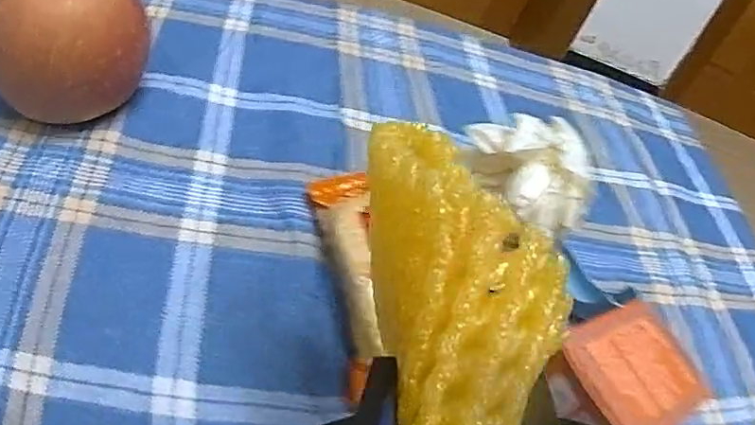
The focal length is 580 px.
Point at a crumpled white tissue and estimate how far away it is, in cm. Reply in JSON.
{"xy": [540, 163], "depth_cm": 19.8}
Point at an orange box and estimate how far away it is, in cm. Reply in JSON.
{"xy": [629, 373], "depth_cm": 17.3}
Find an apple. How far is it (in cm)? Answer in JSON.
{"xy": [66, 40], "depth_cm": 16.7}
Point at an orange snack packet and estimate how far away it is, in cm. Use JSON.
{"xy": [350, 253], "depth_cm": 19.6}
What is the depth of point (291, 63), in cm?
28.5
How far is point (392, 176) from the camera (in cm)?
12.5
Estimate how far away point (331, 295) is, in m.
0.202
